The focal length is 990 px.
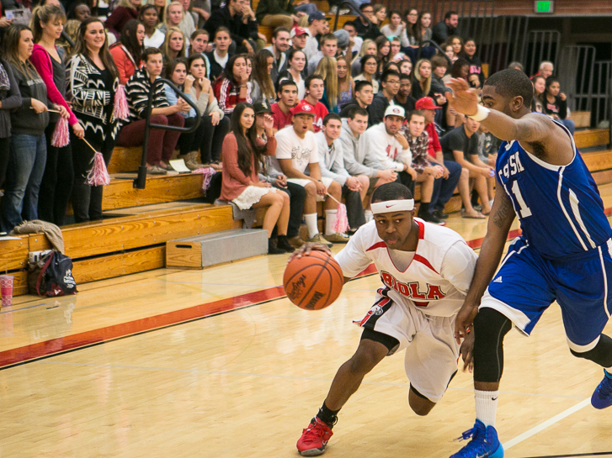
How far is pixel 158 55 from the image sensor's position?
31.3 ft

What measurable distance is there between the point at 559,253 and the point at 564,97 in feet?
41.6

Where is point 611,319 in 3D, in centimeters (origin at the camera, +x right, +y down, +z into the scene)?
(207, 62, 658)

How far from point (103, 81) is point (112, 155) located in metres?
1.62

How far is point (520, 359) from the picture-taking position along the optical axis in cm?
571

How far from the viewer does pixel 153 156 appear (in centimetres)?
1003

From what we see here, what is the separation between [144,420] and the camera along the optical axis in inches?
183

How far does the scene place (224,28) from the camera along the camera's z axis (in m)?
11.2

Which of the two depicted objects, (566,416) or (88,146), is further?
(88,146)

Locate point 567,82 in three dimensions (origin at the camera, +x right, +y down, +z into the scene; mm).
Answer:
(5446, -3049, 20265)

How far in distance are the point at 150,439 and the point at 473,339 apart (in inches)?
58.8

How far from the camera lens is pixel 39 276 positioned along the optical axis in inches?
302

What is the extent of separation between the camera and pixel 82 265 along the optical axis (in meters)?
8.17

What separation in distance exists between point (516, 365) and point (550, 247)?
1695 millimetres

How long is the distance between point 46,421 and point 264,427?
40.5 inches

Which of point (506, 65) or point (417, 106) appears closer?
point (417, 106)

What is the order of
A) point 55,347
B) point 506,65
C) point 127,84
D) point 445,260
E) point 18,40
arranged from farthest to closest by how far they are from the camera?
1. point 506,65
2. point 127,84
3. point 18,40
4. point 55,347
5. point 445,260

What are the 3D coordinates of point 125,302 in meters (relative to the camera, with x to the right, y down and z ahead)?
(-1.35, 0.55, 7.46)

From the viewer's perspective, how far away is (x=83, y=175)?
8.50 meters

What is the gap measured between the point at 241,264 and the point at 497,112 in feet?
19.1

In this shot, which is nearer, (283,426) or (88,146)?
(283,426)

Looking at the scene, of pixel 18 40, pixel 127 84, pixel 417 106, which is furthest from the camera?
pixel 417 106

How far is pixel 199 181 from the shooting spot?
404 inches
